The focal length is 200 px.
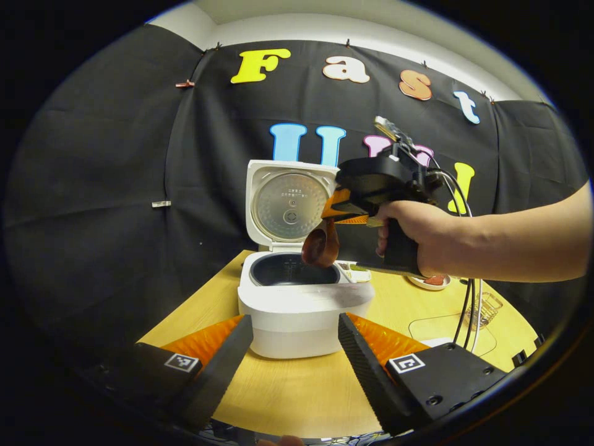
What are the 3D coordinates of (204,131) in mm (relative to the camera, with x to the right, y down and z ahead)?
(-433, -493, 769)

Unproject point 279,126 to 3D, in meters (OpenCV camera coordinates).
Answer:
(-0.075, -0.482, 0.769)

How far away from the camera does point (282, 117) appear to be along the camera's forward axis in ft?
2.49

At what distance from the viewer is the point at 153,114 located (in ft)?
1.90

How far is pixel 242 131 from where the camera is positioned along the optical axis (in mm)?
777

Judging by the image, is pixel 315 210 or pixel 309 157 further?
pixel 309 157

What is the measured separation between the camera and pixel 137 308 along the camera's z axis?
0.63m

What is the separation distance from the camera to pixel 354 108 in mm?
733

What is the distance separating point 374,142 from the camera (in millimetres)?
764

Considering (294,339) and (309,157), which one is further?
(309,157)

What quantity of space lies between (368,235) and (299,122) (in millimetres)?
646

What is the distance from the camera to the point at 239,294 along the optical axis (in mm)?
268

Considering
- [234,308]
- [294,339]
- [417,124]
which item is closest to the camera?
[294,339]

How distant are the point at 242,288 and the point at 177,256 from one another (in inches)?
31.32

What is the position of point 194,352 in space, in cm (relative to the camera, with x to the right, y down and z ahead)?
(-5.9, 8.4, 7.9)

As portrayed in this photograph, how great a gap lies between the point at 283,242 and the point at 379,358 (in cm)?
45.9

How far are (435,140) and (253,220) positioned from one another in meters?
0.91

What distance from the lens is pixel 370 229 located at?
849 mm

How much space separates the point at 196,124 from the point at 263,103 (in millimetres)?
341

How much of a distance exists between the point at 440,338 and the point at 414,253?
395 millimetres

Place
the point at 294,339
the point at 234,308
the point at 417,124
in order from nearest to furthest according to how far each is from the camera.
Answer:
the point at 294,339
the point at 234,308
the point at 417,124

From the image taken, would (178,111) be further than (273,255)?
Yes

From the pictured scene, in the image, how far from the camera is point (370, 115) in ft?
2.41
